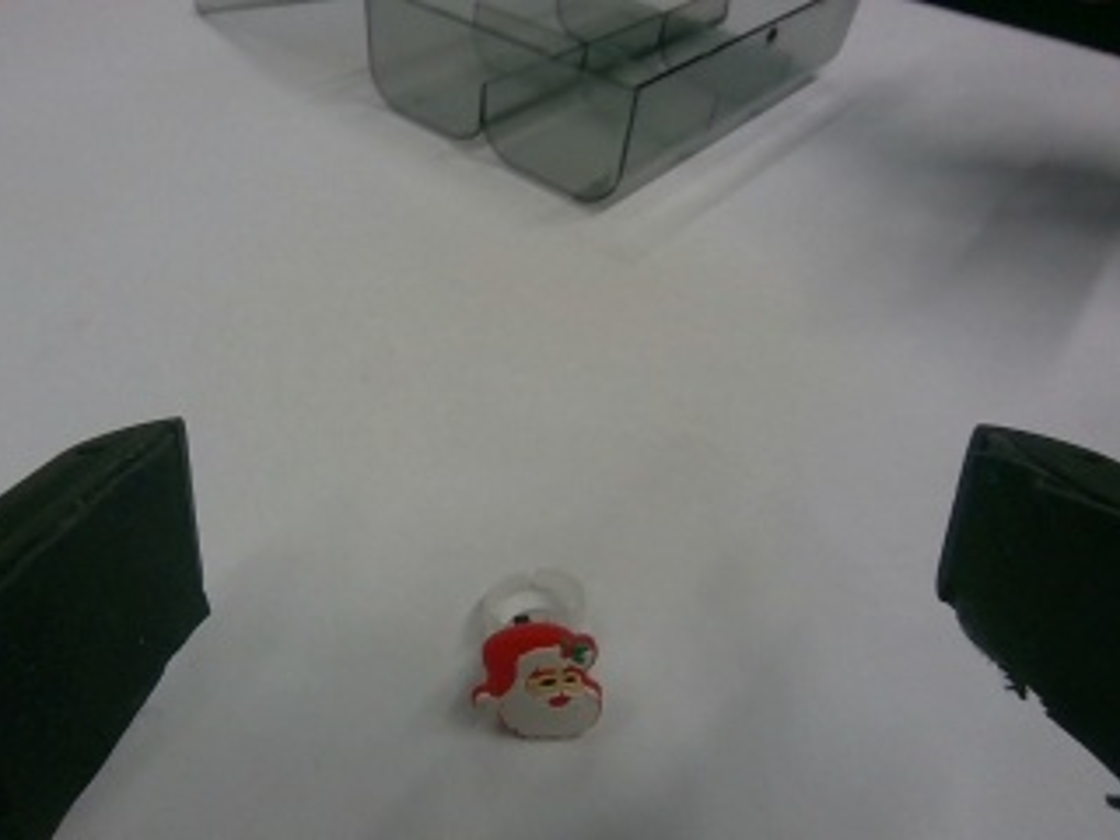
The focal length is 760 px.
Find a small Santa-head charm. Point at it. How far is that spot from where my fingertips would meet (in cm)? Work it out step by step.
Where the fingertips would meet: at (561, 471), depth ≈ 11.4 cm
Small Santa-head charm: at (540, 691), depth ≈ 13.2 cm
Ahead = object depth − fingertip depth = 13.2 − 11.4 = 1.8 cm
Right of the fingertips ≈ -0.2 cm
Down from the fingertips ≈ 3.9 cm
Straight-line distance = √(ahead² + right² + down²) = √(1.8² + (-0.2)² + 3.9²) = 4.3 cm
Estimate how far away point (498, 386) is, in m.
0.202
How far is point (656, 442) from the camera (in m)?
0.193
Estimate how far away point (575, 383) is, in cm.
20.6
